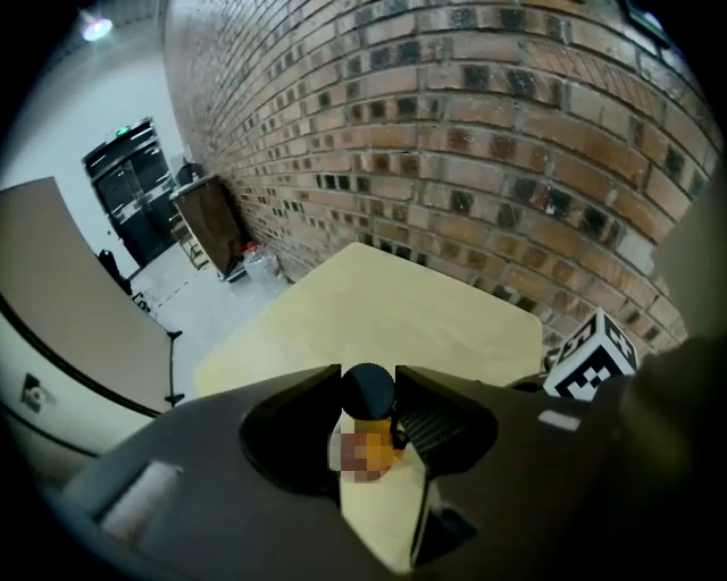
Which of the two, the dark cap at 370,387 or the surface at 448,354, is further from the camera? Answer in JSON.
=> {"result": "surface at 448,354"}
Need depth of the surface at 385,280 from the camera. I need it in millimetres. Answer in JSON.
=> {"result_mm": 445}
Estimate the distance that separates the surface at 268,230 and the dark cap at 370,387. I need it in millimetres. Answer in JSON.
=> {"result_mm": 1367}
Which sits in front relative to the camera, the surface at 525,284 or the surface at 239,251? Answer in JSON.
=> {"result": "surface at 525,284"}
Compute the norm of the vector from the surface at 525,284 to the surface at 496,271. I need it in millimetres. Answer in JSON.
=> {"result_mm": 74}
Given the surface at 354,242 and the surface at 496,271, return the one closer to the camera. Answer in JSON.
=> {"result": "surface at 496,271"}
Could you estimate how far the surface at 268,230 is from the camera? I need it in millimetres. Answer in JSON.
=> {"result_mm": 1149}
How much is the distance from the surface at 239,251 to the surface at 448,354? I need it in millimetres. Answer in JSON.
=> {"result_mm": 1838}
